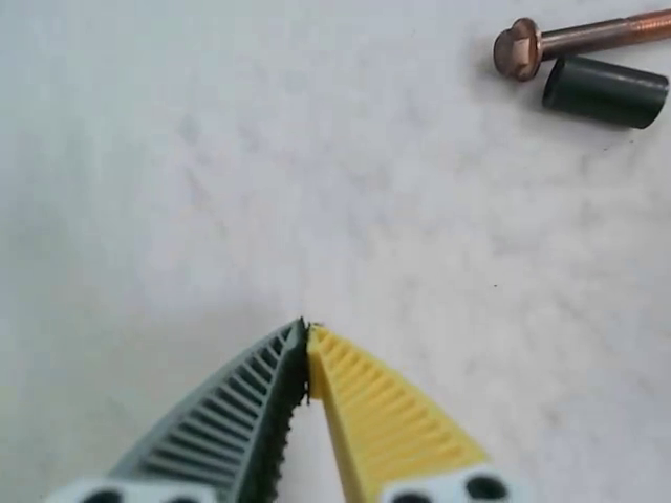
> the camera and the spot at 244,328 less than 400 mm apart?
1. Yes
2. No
1
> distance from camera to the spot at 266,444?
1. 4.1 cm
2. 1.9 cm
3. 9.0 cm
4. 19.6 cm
3
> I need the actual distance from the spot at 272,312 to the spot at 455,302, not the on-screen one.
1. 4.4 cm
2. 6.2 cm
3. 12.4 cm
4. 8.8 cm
2
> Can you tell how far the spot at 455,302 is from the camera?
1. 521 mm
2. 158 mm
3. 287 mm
2
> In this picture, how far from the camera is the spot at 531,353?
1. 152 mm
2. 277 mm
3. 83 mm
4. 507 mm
1
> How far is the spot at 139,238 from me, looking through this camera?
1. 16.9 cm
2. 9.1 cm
1
